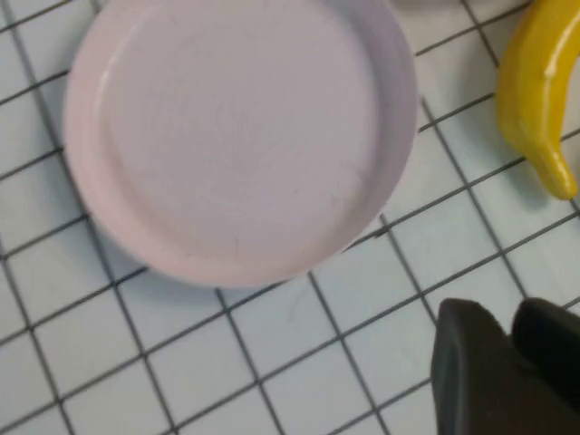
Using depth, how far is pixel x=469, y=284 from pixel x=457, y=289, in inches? 0.3 in
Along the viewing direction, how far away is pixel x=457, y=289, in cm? 29.7 cm
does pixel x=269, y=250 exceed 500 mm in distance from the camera No
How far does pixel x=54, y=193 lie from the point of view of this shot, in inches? 12.3 in
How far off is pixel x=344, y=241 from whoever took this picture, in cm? 29.0 cm
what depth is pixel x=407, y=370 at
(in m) 0.084 m
